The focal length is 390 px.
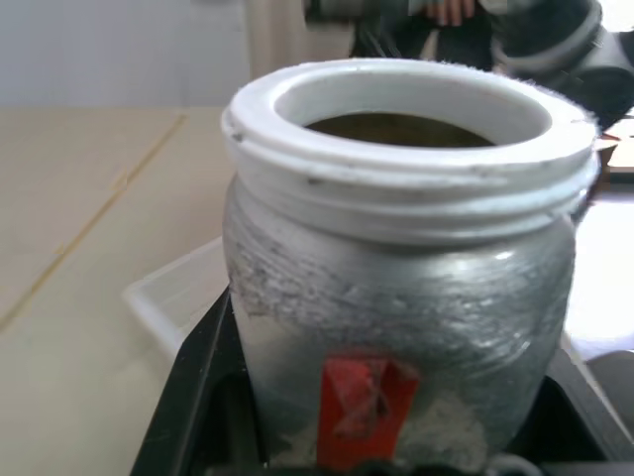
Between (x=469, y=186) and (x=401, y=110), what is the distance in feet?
0.08

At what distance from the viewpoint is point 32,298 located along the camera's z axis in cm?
28.7

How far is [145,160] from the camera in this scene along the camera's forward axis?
0.47 meters

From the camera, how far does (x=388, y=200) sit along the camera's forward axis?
50 millimetres

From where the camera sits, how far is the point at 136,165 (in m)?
0.45

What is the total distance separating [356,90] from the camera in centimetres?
6.4

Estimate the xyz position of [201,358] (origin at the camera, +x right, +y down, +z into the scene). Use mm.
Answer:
(-19, 19, 63)

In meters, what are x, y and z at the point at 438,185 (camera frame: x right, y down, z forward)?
(0.015, -0.007, 0.048)

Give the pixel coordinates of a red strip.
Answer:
(366, 408)

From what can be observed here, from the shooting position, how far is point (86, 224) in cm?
36.2

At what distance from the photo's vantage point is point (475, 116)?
62mm

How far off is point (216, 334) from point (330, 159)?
37mm

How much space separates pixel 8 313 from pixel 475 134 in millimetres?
333

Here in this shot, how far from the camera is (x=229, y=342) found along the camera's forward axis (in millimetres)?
65
